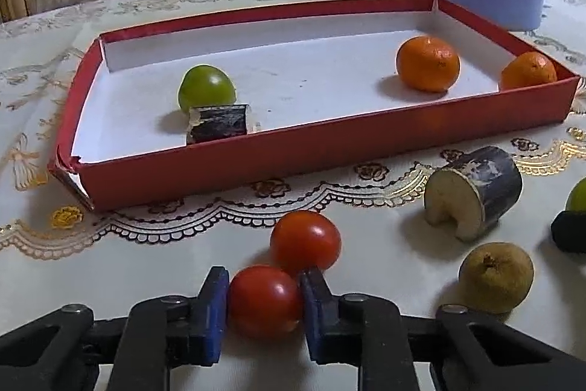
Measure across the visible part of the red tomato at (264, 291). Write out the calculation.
Real size ≈ 2.4 cm
Edges: (263, 264), (267, 340)
Size in the image = √((267 − 263)² + (340 − 264)²) = 76 px
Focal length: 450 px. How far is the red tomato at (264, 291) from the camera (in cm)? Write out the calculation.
Depth = focal length × real size ÷ size in the image = 450 × 2.4 ÷ 76 = 14.2 cm
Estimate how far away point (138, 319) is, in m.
0.09
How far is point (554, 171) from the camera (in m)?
0.22
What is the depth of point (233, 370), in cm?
14.4
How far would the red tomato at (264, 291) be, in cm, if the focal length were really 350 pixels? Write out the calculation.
Depth = focal length × real size ÷ size in the image = 350 × 2.4 ÷ 76 = 11.1 cm
